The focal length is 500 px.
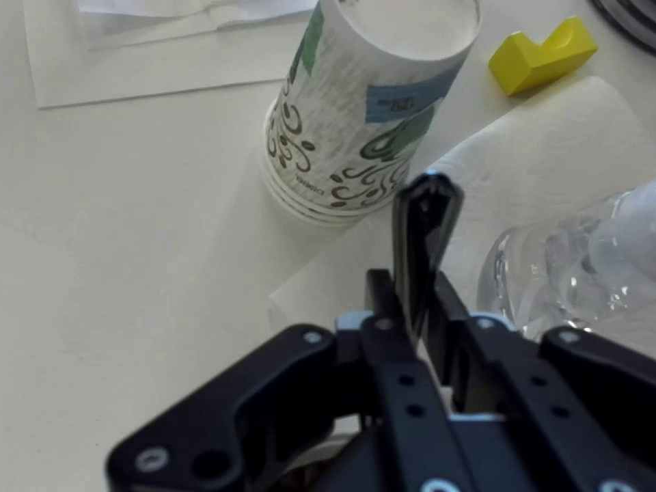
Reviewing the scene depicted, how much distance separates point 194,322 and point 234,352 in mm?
26

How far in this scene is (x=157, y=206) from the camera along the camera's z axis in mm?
277

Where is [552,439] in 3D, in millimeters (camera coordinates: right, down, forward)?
(36, 31, 81)

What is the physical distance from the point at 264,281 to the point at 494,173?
16.4 centimetres

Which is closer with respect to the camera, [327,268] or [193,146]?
[327,268]

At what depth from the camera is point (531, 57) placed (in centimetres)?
33.4

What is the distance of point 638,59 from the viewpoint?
1.310 ft

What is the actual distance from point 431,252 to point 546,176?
22.5 cm

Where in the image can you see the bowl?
(323, 449)

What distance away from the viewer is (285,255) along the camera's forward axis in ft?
0.93

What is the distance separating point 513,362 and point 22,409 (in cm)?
22.9

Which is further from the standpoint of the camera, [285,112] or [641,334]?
[641,334]

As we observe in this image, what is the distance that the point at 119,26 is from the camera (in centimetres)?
30.1

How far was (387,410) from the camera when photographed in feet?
0.29

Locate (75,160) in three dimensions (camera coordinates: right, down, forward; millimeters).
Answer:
(-140, -47, 274)

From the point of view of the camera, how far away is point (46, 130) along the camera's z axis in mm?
275

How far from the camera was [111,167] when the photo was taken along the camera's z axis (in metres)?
0.28

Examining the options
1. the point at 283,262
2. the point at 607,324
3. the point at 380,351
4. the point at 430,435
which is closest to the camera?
the point at 430,435
